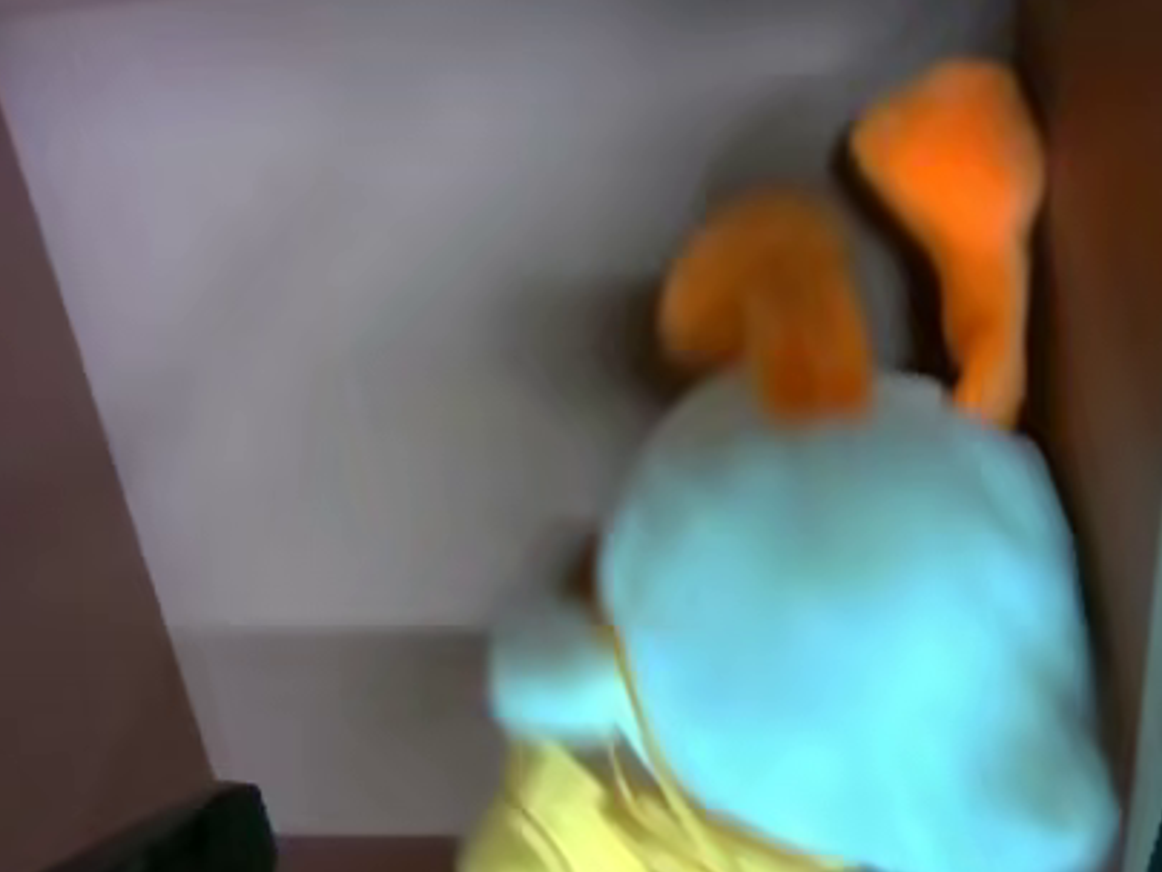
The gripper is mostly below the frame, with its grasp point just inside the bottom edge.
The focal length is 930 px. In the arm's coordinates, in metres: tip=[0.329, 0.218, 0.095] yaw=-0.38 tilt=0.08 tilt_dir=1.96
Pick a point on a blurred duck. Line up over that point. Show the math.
Blurred duck: at (850, 643)
Where the gripper would land: (713, 656)
Error right in the image ~ 0.018 m
Error up in the image ~ 0.003 m
Image right, in the arm's axes = (cos(yaw), sin(yaw)) = (cos(-0.38), sin(-0.38)) = (0.929, -0.371)
Image up, in the arm's axes = (-sin(yaw), cos(yaw)) = (0.371, 0.929)
Move = error right * image right + error up * image up = 0.018 * (0.929, -0.371) + 0.003 * (0.371, 0.929) = (0.018, -0.004) m
Goal = tip + move = (0.329, 0.218) + (0.018, -0.004) = (0.347, 0.214) m
Distance to move = sqrt(0.018**2 + (-0.004)**2) = 0.018 m
Lined up before moving (within 0.02 m)? 0.018 < 0.02, so yes
